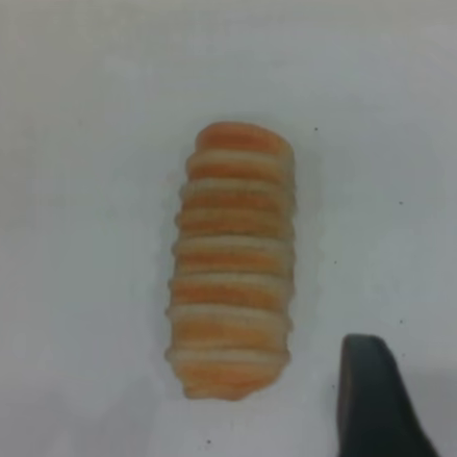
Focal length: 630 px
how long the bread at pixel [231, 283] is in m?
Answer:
0.141 m
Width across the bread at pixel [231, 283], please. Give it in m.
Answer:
0.060 m
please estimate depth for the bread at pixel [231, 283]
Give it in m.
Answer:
0.305 m
